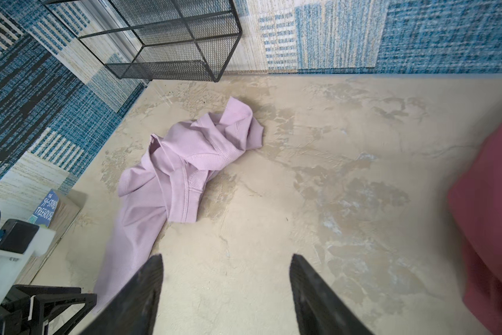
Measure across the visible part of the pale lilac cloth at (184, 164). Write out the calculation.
True size ~ 36.5 cm
Opposite edges: (104, 256), (240, 101)
Size in pixels = sqrt((240 - 104)**2 + (256 - 101)**2) = 206 px
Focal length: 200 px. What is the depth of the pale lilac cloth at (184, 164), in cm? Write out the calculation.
Distance from the camera = focal length * true size / size in pixels = 200 * 36.5 / 206 = 35.4 cm
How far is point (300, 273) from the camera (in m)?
0.081
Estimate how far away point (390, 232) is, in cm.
22.1
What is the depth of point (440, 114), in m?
0.260
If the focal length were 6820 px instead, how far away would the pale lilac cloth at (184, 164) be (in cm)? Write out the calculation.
Distance from the camera = focal length * true size / size in pixels = 6820 * 36.5 / 206 = 1208.4 cm
